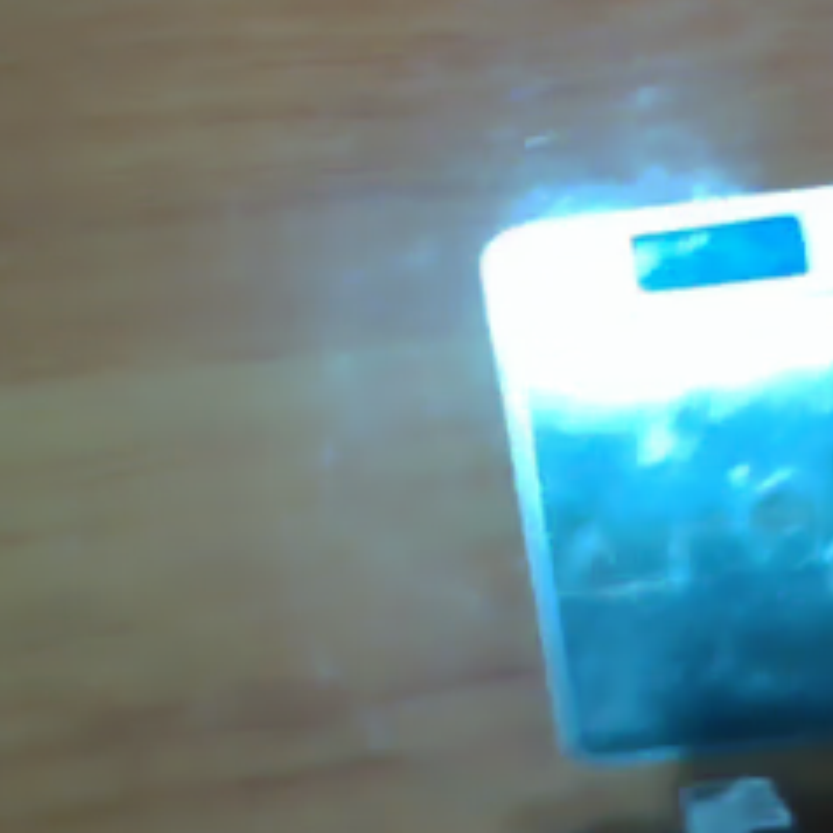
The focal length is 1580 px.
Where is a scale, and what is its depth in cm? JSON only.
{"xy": [733, 334], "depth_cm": 36.1}
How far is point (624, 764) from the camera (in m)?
0.38
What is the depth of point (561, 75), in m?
0.38
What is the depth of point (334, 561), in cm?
37.6
